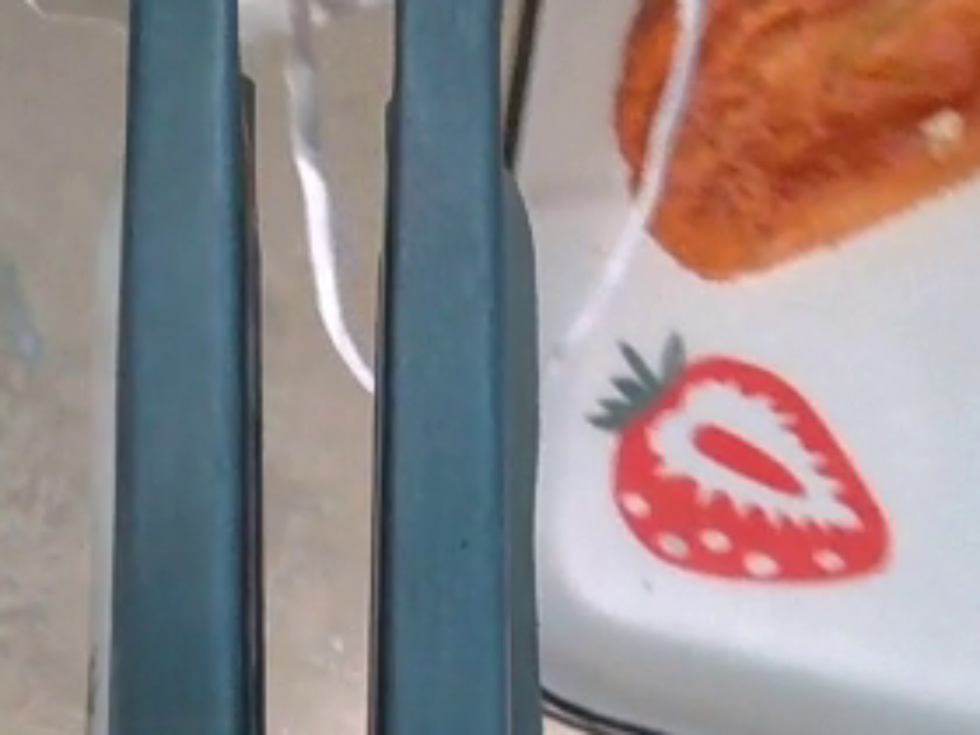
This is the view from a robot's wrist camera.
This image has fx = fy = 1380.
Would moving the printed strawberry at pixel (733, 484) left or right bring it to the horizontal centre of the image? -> left
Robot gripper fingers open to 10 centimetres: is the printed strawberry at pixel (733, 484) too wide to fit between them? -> no
